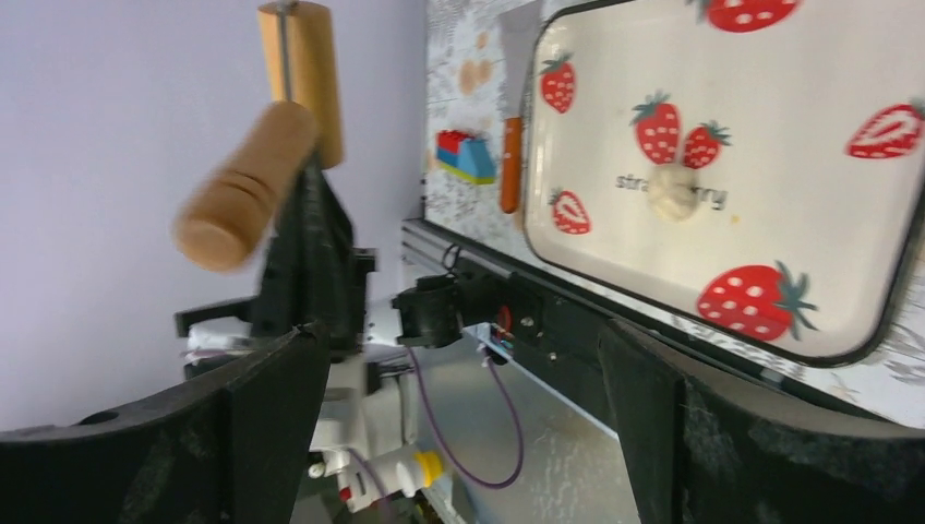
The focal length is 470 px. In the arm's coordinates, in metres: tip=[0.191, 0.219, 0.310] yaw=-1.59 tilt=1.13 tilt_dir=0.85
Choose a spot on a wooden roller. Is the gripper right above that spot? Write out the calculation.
Wooden roller: at (310, 33)
Spot straight below the gripper: (863, 231)
Error right in the image ≈ -0.165 m
Error up in the image ≈ 0.116 m
Image right, in the arm's axes = (cos(yaw), sin(yaw)) = (cos(-1.59), sin(-1.59)) = (-0.019, -1.000)
Image up, in the arm's axes = (-sin(yaw), cos(yaw)) = (1.000, -0.019)
Move = error right × image right + error up × image up = -0.165 × (-0.019, -1.000) + 0.116 × (1.000, -0.019) = (0.119, 0.163) m
Target = tip + move = (0.191, 0.219) + (0.119, 0.163) = (0.310, 0.382) m
Distance to move = √(0.119² + 0.163²) = 0.202 m
Lined up (within 0.02 m)? 0.202 ≥ 0.02, so no
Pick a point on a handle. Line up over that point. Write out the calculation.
Handle: at (226, 215)
Spot straight below the gripper: (863, 231)
Error right in the image ≈ -0.062 m
Error up in the image ≈ 0.032 m
Image right, in the arm's axes = (cos(yaw), sin(yaw)) = (cos(-1.59), sin(-1.59)) = (-0.019, -1.000)
Image up, in the arm's axes = (-sin(yaw), cos(yaw)) = (1.000, -0.019)
Move = error right × image right + error up × image up = -0.062 × (-0.019, -1.000) + 0.032 × (1.000, -0.019) = (0.033, 0.061) m
Target = tip + move = (0.191, 0.219) + (0.033, 0.061) = (0.224, 0.280) m
Distance to move = √(0.033² + 0.061²) = 0.069 m
Lined up already (within 0.02 m)? 0.069 ≥ 0.02, so no
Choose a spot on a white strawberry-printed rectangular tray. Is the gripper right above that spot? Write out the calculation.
White strawberry-printed rectangular tray: at (727, 150)
Spot straight below the gripper: (863, 231)
Error right in the image ≈ -0.097 m
Error up in the image ≈ 0.050 m
Image right, in the arm's axes = (cos(yaw), sin(yaw)) = (cos(-1.59), sin(-1.59)) = (-0.019, -1.000)
Image up, in the arm's axes = (-sin(yaw), cos(yaw)) = (1.000, -0.019)
Move = error right × image right + error up × image up = -0.097 × (-0.019, -1.000) + 0.050 × (1.000, -0.019) = (0.052, 0.096) m
Target = tip + move = (0.191, 0.219) + (0.052, 0.096) = (0.243, 0.315) m
Distance to move = √(0.052² + 0.096²) = 0.109 m
Lined up (within 0.02 m)? 0.109 ≥ 0.02, so no
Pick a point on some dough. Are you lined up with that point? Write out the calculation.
Dough: at (672, 199)
Spot straight below the gripper: (863, 231)
Error right in the image ≈ -0.121 m
Error up in the image ≈ 0.012 m
Image right, in the arm's axes = (cos(yaw), sin(yaw)) = (cos(-1.59), sin(-1.59)) = (-0.019, -1.000)
Image up, in the arm's axes = (-sin(yaw), cos(yaw)) = (1.000, -0.019)
Move = error right × image right + error up × image up = -0.121 × (-0.019, -1.000) + 0.012 × (1.000, -0.019) = (0.014, 0.121) m
Target = tip + move = (0.191, 0.219) + (0.014, 0.121) = (0.205, 0.340) m
Distance to move = √(0.014² + 0.121²) = 0.122 m
Lined up (within 0.02 m)? 0.122 ≥ 0.02, so no
